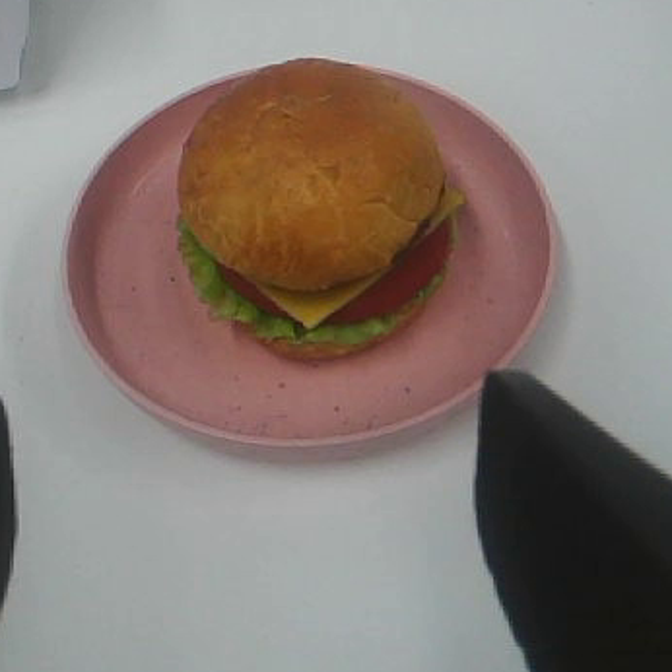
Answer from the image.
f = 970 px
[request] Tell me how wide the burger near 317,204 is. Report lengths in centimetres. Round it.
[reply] Around 11 cm.
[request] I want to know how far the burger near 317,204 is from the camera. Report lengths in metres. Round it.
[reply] Around 0.33 m.
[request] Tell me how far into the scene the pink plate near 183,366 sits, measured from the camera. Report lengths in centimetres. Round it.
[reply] Around 40 cm.
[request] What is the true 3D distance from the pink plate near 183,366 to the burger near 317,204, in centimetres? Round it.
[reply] Around 11 cm.
